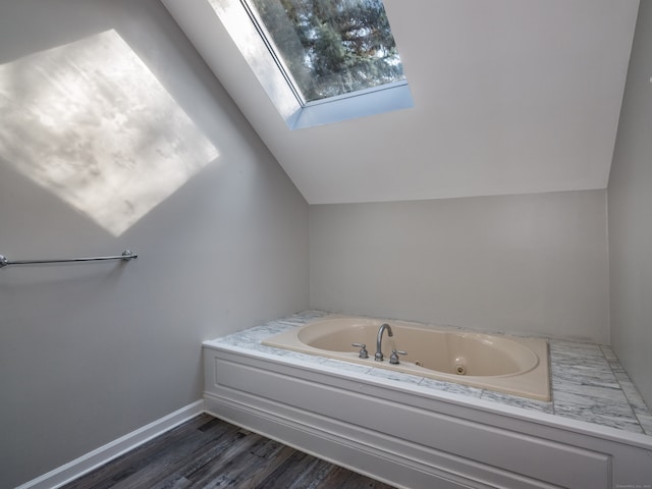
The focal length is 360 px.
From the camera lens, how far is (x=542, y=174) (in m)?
2.27

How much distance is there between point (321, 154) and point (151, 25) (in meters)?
1.29

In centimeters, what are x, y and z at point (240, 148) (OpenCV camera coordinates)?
(-61, -69, 262)

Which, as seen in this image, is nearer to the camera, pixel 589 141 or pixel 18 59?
pixel 18 59

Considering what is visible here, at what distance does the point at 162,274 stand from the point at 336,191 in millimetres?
1532

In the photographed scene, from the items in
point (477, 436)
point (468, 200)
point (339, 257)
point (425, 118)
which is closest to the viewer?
point (477, 436)

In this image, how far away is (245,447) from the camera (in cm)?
198

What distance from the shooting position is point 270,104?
247 centimetres

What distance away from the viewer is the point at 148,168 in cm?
201

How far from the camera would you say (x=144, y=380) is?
2.00 m

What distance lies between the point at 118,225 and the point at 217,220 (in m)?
0.66

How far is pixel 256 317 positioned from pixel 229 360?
554mm

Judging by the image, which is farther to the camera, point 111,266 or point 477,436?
point 111,266

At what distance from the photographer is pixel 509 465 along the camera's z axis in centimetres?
144

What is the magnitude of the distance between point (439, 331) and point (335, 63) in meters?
1.94

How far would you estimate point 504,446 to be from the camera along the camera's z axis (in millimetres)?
1449

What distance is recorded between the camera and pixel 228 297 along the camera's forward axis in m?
2.54

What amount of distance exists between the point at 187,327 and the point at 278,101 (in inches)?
62.8

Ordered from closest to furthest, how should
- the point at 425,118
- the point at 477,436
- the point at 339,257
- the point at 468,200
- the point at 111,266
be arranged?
the point at 477,436 < the point at 111,266 < the point at 425,118 < the point at 468,200 < the point at 339,257

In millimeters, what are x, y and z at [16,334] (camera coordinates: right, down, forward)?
(-1287, 375, 1516)

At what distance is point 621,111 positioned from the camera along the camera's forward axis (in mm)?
1802

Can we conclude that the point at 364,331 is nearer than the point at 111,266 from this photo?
No

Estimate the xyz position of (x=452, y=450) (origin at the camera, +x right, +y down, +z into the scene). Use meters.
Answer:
(0.54, 0.88, 1.56)
